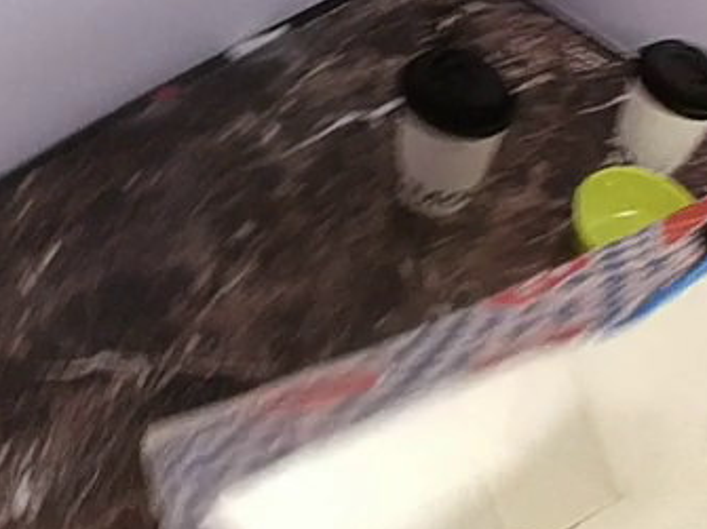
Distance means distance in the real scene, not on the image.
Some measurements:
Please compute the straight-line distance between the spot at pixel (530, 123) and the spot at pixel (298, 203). Around 0.236 m.
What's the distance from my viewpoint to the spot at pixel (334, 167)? That's 0.605 m.
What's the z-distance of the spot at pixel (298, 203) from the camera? About 0.580 m.
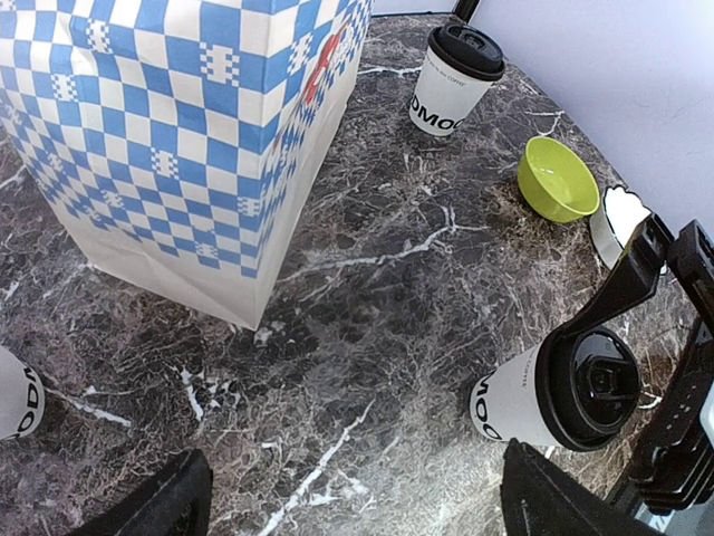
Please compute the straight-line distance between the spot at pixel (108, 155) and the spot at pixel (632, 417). Around 0.506 m.
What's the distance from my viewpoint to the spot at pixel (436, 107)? That's 0.390 m.
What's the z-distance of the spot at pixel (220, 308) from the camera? About 0.259 m.
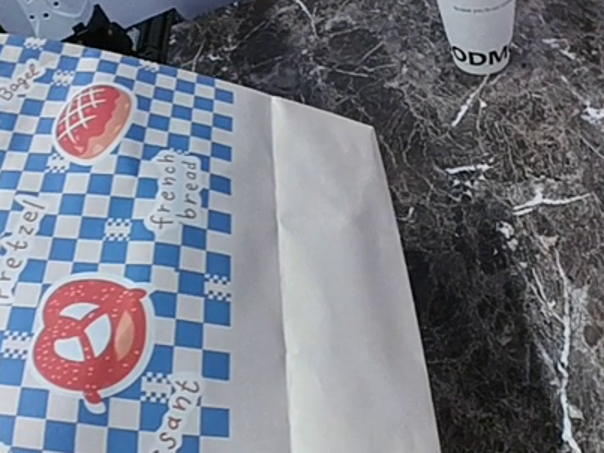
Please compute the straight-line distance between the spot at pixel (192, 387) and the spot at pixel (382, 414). Around 0.080 m.
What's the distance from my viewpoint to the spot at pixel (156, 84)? That's 0.261 m.
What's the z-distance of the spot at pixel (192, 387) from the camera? About 0.182 m.
